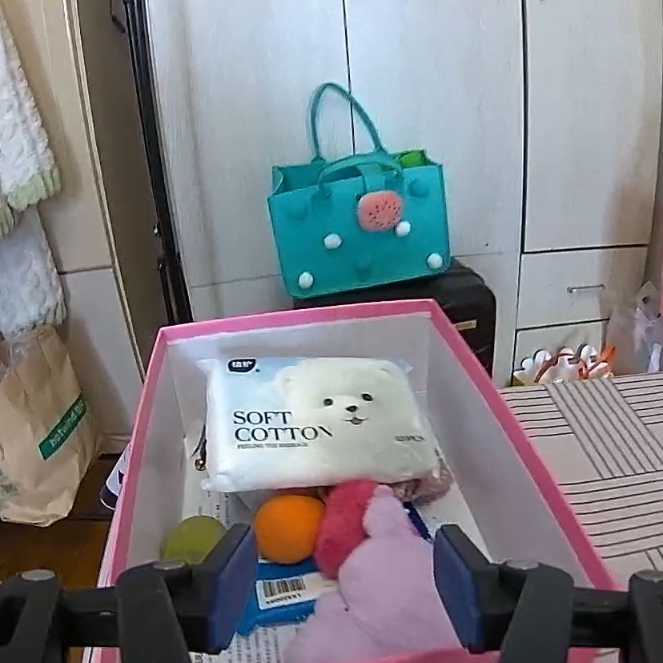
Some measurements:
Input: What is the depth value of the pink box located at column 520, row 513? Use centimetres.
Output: Its depth is about 30.1 centimetres.
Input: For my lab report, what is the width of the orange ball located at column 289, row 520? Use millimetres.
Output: 38 millimetres or so.
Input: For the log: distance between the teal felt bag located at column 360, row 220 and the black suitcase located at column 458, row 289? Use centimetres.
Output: approx 22.1 centimetres
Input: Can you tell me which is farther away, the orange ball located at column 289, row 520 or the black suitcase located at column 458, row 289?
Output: The black suitcase is more distant.
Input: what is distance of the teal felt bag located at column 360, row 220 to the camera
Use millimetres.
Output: 925 millimetres or so.
